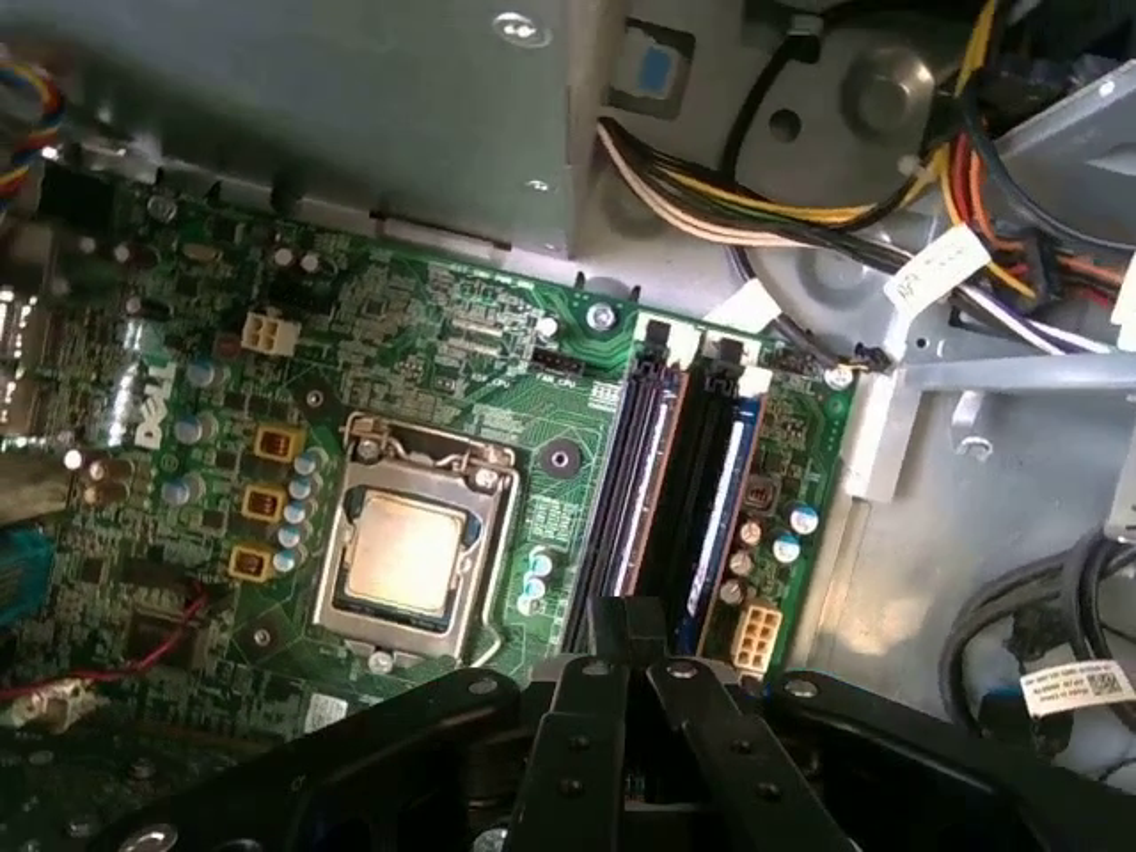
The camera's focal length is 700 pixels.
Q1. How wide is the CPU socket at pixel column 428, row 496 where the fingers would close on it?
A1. 2.0 in

